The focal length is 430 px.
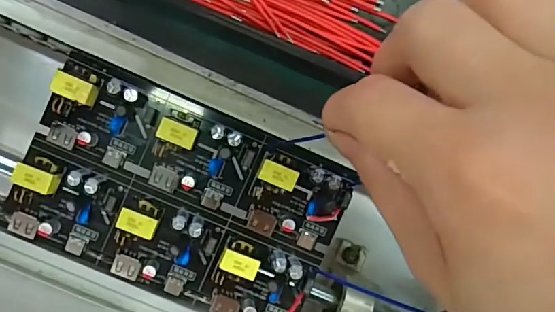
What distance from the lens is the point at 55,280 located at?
0.20m

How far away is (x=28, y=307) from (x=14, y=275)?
0.053 feet

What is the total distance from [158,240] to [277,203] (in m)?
0.06

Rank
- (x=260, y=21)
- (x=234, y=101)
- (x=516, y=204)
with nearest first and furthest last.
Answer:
1. (x=516, y=204)
2. (x=260, y=21)
3. (x=234, y=101)

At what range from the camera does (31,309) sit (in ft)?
0.64

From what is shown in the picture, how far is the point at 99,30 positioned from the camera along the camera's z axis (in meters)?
0.20

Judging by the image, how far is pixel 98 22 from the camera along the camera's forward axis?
19.6 cm

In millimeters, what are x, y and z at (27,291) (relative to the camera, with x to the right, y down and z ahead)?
(-116, 63, 194)

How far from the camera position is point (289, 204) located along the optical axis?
0.22 metres

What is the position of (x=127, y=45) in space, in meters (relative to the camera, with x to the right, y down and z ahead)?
(-0.071, -0.052, 0.200)

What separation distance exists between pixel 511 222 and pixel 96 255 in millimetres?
181

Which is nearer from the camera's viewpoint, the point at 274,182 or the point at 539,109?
the point at 539,109

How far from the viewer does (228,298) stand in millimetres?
216

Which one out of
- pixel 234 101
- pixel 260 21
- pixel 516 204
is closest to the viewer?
pixel 516 204

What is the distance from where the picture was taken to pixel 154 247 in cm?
21.2

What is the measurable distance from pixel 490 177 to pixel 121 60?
0.17m

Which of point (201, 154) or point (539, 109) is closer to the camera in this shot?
point (539, 109)

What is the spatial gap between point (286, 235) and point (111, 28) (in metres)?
0.13

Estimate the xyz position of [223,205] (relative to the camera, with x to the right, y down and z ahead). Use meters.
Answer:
(-0.027, 0.025, 0.216)

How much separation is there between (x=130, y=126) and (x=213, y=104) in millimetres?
43

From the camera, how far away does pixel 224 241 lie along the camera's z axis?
217mm

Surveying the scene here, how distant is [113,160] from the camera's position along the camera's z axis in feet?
0.68

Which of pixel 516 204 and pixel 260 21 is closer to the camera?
pixel 516 204
